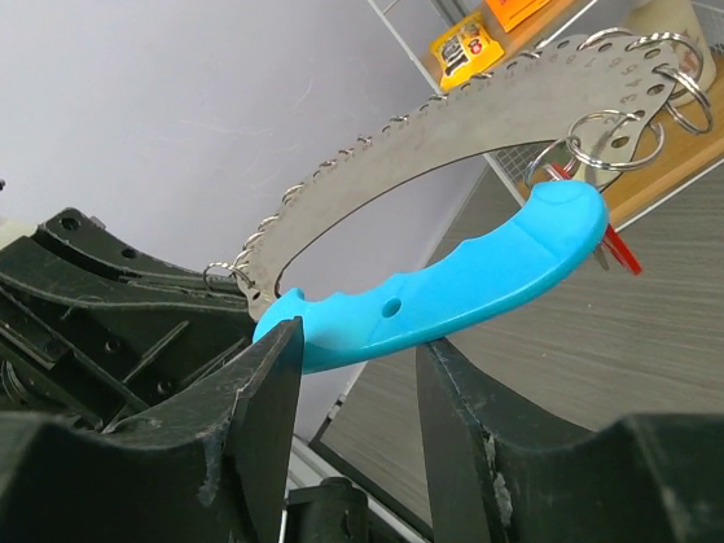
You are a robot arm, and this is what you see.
Tell me how far into the scene the spot at (329,515) sits, measured from the camera. Measure in millimeters. Return JSON. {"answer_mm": 433}
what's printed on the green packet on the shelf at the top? the packet is yellow, not green
The spot at (424,362) vs the spot at (198,442), which is nearer the lens? Return JSON. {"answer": "spot at (198,442)"}
Report the point-to-point distance between the blue handle seen at (469,287) and the spot at (329,515). Measure in millimeters. Return JSON. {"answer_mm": 374}
Camera distance of the blue handle seen at (469,287)? Measure in millimeters. Return JSON. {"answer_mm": 126}
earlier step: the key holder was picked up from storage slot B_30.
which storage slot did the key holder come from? slot B_30
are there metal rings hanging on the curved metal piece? yes, there are several metal rings on it.
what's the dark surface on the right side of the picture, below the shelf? floor
